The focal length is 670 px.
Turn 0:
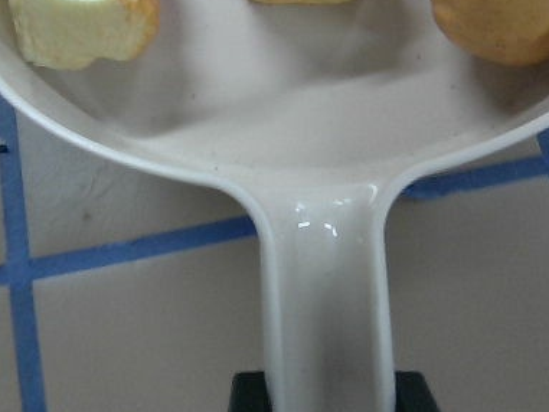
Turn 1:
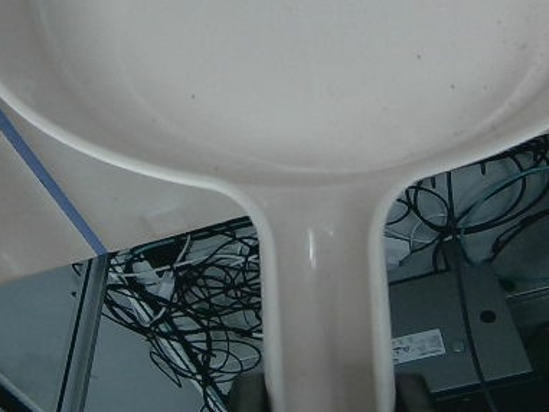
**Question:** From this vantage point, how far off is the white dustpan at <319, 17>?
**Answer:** approximately 23.5 cm

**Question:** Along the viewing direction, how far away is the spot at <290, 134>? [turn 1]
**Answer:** approximately 22.9 cm

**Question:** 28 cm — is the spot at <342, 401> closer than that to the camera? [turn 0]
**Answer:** yep

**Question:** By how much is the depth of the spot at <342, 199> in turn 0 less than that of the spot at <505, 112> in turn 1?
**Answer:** 5.7 cm

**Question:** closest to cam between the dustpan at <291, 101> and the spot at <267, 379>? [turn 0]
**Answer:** the spot at <267, 379>

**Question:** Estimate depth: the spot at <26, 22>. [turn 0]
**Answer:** approximately 20.6 cm

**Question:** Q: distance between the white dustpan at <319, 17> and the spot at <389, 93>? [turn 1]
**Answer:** approximately 3.7 cm

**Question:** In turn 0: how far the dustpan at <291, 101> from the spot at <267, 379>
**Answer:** approximately 10.4 cm

